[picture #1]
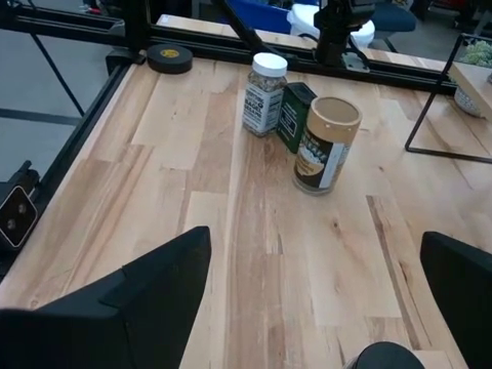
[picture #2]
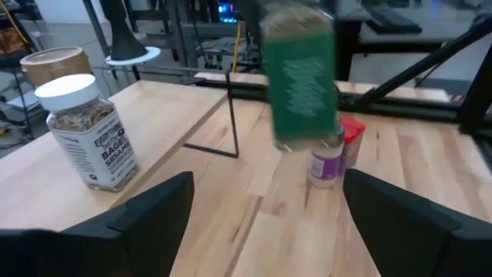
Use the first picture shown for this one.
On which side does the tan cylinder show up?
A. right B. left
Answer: A. right
